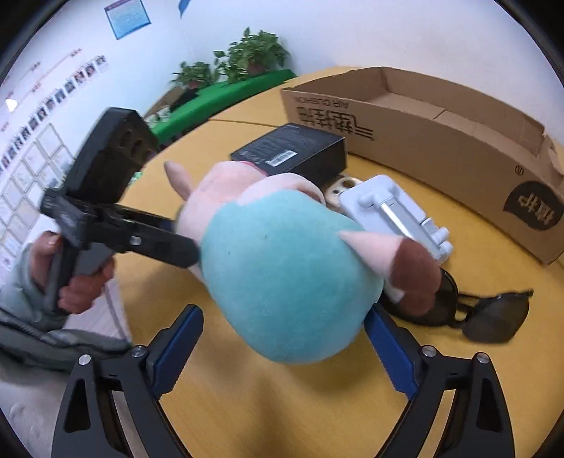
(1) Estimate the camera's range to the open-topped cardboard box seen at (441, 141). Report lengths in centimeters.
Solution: Approx. 16.0 centimeters.
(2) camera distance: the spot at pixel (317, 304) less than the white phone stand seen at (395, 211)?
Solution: Yes.
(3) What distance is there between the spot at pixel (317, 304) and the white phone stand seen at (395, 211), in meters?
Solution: Approx. 0.124 meters.
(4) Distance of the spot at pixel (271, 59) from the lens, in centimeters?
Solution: Approx. 92.5 centimeters.
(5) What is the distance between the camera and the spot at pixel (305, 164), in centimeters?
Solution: Approx. 19.7 centimeters.
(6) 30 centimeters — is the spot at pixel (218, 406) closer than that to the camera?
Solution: Yes.
